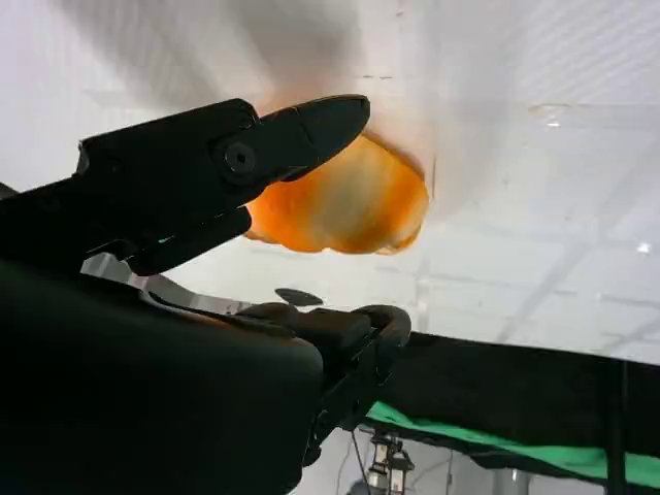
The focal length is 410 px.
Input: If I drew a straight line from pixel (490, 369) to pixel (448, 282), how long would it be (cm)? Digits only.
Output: 52.9
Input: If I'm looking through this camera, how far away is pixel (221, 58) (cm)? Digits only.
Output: 15.2
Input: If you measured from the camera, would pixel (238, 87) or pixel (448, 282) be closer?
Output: pixel (238, 87)
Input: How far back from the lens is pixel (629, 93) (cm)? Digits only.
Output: 12.5
